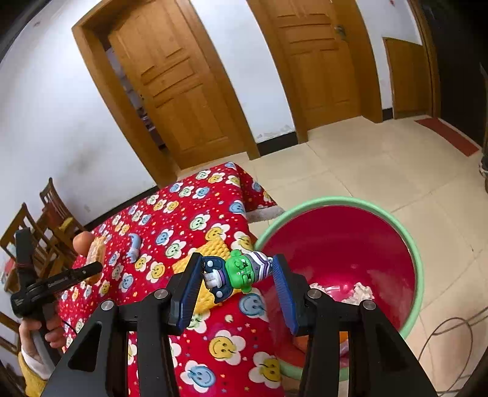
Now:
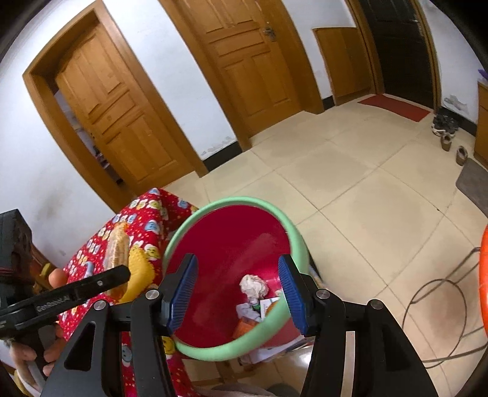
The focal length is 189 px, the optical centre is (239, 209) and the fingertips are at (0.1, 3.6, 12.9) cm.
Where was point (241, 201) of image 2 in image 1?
[354, 203]
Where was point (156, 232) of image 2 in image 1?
[244, 216]
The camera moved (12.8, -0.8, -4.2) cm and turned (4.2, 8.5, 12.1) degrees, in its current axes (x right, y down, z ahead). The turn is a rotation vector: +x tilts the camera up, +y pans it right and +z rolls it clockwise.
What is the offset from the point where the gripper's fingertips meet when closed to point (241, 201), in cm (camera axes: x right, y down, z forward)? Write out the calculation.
Match in image 1: (354, 203)
Lens distortion: too large to triangulate
Estimated depth ≈ 29.3 cm
Right of the camera = (x − centre x) × depth / focal length = (241 − 239) × 29.3 / 189 = 0.3 cm
Down from the camera = (y − centre y) × depth / focal length = (201 − 209) × 29.3 / 189 = -1.2 cm
Offset = (right, down, depth) − fingertips = (0.3, -1.2, 29.3) − (0.1, 3.6, 12.9) = (0.2, -4.8, 16.4) cm
Between the fingers? no
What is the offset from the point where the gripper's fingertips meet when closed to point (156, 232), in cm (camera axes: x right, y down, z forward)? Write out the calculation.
Match in image 1: (244, 216)
Lens distortion: too large to triangulate
Estimated depth ≈ 33.0 cm
Right of the camera ≈ -15.8 cm
Down from the camera ≈ 4.4 cm
Offset = (right, down, depth) − fingertips = (-15.8, 4.4, 33.0) − (0.1, 3.6, 12.9) = (-15.9, 0.8, 20.1) cm
Between the fingers? no
